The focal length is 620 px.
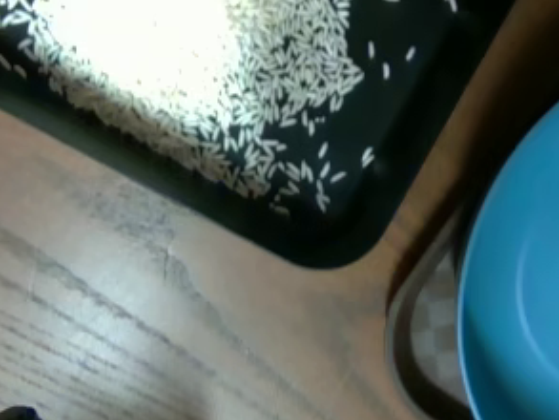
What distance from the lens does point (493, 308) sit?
26.0 cm

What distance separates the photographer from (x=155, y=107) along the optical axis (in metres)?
0.253

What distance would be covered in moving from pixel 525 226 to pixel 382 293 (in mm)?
68

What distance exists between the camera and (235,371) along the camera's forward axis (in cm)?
27.1

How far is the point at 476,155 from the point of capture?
0.261 meters

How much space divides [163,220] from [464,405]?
0.514 ft

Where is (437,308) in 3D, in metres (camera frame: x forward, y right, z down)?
(0.268, 0.070, 0.043)

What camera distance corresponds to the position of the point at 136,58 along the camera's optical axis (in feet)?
0.822

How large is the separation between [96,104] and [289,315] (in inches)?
4.60

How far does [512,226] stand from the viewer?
0.838 ft

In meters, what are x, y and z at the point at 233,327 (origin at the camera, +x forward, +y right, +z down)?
(0.268, -0.019, 0.050)

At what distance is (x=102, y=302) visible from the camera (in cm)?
26.5

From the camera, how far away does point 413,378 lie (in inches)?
10.64

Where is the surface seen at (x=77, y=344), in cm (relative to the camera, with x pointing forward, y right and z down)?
(26.7, -8.4, 5.7)

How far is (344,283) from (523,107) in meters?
0.108

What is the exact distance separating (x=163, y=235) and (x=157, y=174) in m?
0.027

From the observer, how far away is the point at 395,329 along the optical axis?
265 mm

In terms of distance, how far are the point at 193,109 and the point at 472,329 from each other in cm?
14.4
